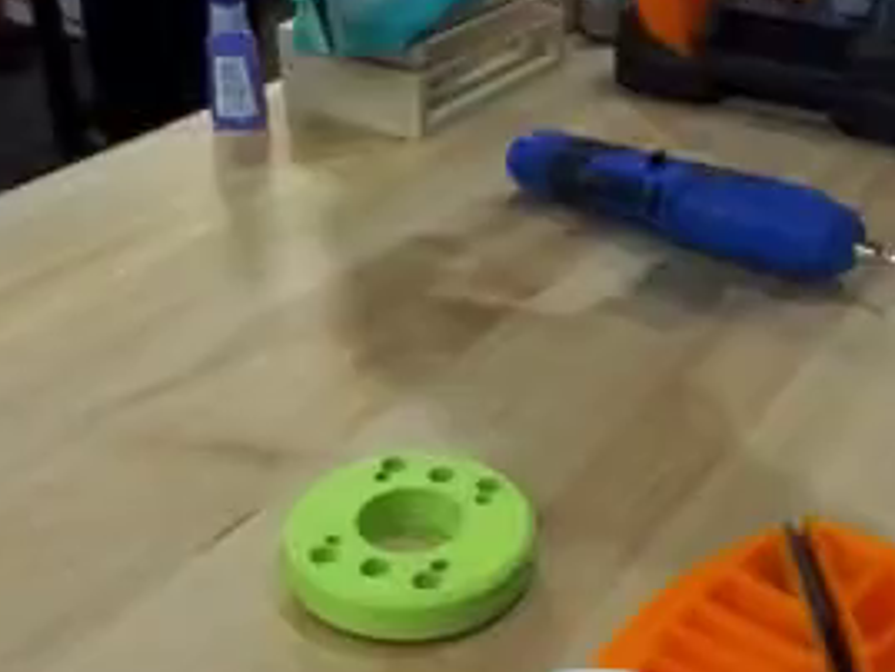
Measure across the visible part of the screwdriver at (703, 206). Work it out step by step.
True size ~ 4.0 cm
Opposite edges: (693, 246), (713, 169)
Apparent size = sqrt((713 - 693)**2 + (246 - 169)**2) = 80 px
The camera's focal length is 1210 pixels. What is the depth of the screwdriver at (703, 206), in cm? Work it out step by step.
Depth = focal length * true size / apparent size = 1210 * 4.0 / 80 = 60.5 cm
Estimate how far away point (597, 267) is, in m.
0.64
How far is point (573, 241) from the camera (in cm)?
66.0
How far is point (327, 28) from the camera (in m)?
0.70
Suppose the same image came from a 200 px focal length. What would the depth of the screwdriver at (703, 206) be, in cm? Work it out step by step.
Depth = focal length * true size / apparent size = 200 * 4.0 / 80 = 10.0 cm
